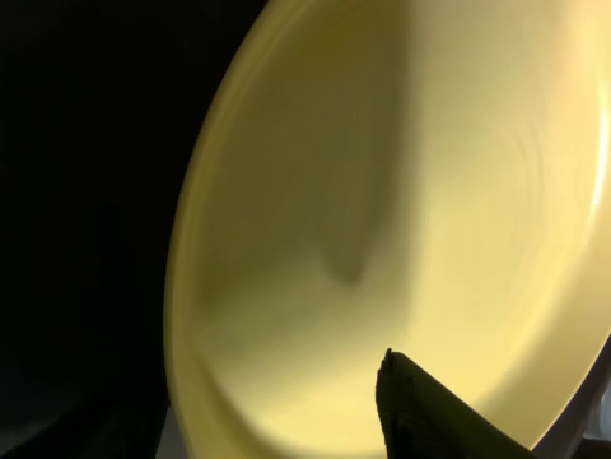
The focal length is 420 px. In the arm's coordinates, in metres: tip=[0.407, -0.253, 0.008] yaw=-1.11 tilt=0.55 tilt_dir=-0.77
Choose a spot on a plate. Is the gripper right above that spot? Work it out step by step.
Plate: at (428, 191)
Spot straight below the gripper: (243, 358)
Offset right in the image ≈ 0.057 m
Offset up in the image ≈ 0.038 m
Image right, in the arm's axes = (cos(yaw), sin(yaw)) = (cos(-1.11), sin(-1.11)) = (0.445, -0.896)
Image up, in the arm's axes = (-sin(yaw), cos(yaw)) = (0.896, 0.445)
Move = offset right * image right + offset up * image up = 0.057 * (0.445, -0.896) + 0.038 * (0.896, 0.445) = (0.059, -0.034) m
Target = tip + move = (0.407, -0.253) + (0.059, -0.034) = (0.466, -0.287) m
Distance to move = sqrt(0.059^2 + (-0.034)^2) = 0.068 m
Lined up (within 0.02 m)? 0.068 >= 0.02, so no
